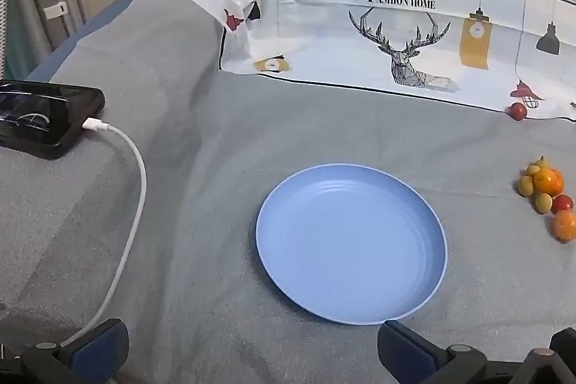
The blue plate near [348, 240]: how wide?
Roughly 20 centimeters.
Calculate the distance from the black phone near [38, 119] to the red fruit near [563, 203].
Looks like 60 centimeters.
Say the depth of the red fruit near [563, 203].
I'd say 39 centimeters.
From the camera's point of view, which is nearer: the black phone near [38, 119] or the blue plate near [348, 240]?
The black phone, I think.
